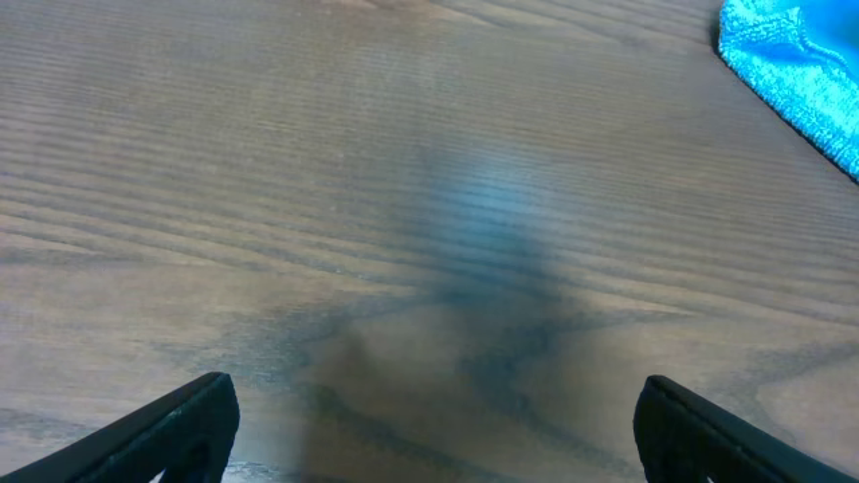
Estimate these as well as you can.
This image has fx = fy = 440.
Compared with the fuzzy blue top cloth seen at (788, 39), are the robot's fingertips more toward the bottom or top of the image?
The robot's fingertips are nearer the bottom of the image than the fuzzy blue top cloth seen at (788, 39).
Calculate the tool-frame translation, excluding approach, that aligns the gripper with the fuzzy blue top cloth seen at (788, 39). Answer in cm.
Shift 23.4cm right and 6.7cm up.
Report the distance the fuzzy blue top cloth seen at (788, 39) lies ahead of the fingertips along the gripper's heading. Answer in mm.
244mm more.
